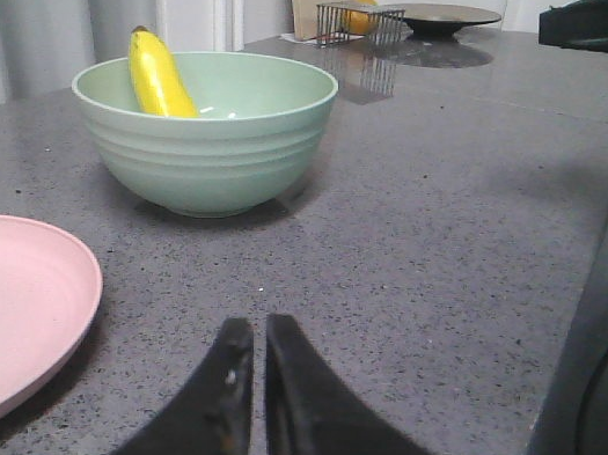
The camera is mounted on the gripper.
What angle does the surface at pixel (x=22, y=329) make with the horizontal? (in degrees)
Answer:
3
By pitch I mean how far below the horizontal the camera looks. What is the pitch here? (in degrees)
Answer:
28
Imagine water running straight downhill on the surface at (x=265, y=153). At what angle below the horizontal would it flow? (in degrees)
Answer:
77
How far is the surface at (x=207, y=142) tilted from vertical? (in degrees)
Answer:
12
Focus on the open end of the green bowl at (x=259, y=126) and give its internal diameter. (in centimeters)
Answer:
19.2
